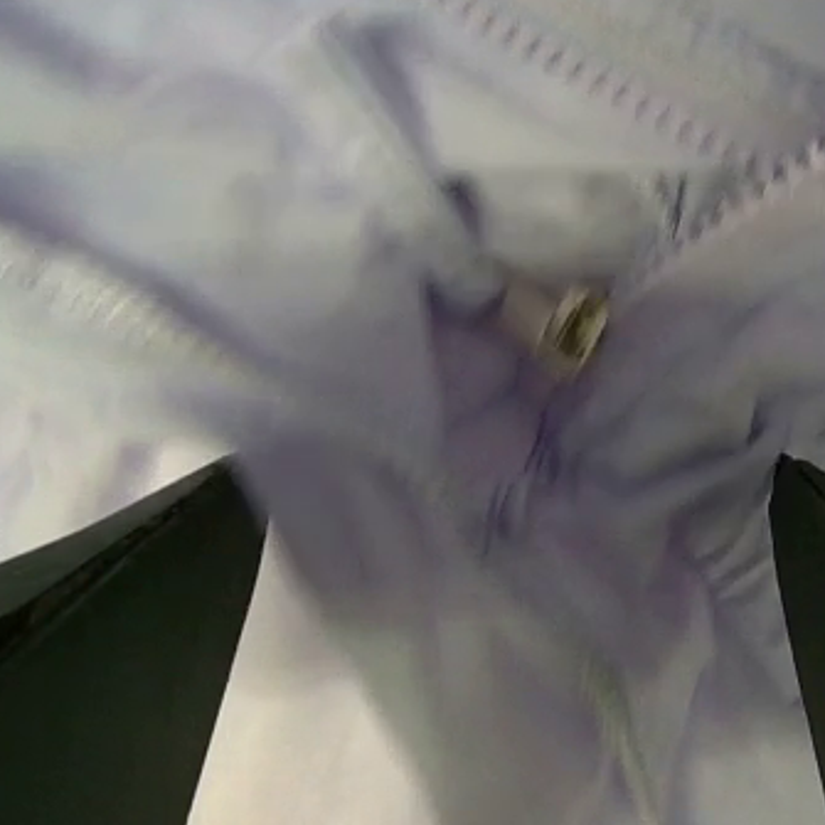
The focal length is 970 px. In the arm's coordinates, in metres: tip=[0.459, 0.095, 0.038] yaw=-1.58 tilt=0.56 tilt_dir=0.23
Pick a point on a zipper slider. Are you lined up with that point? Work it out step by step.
Zipper slider: at (560, 326)
Going straight down, the gripper lands at: (527, 453)
Offset right in the image ≈ 0.006 m
Offset up in the image ≈ 0.022 m
Image right, in the arm's axes = (cos(yaw), sin(yaw)) = (cos(-1.58), sin(-1.58)) = (-0.009, -1.000)
Image up, in the arm's axes = (-sin(yaw), cos(yaw)) = (1.000, -0.009)
Move = offset right · image right + offset up · image up = 0.006 · (-0.009, -1.000) + 0.022 · (1.000, -0.009) = (0.022, -0.006) m
New position = tip + move = (0.459, 0.095) + (0.022, -0.006) = (0.481, 0.089) m
Distance to move = √(0.022² + (-0.006)²) = 0.023 m
Lined up (within 0.02 m)? 0.023 ≥ 0.02, so no
